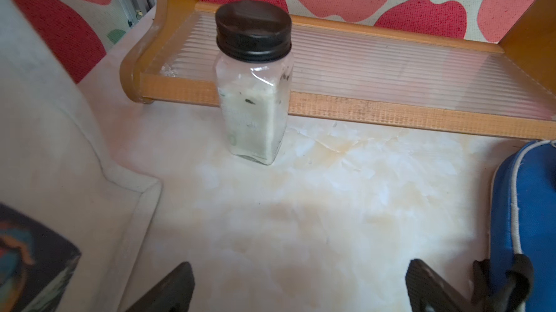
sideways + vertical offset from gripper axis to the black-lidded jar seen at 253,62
Left 2.3 centimeters / up 7.7 centimeters.
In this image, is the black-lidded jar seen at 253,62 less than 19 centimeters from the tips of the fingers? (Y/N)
Y.
